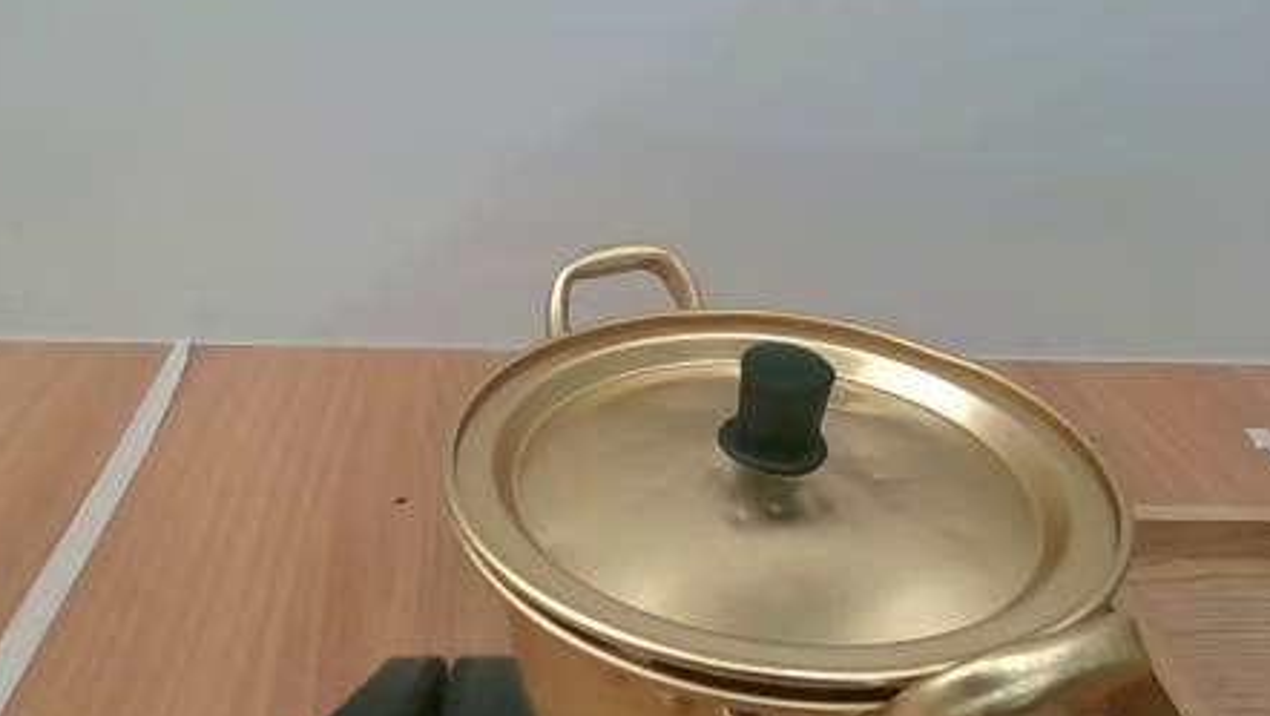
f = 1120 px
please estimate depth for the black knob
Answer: 10.6 in
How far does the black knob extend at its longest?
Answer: 1.2 in
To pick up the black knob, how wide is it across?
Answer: 0.8 in
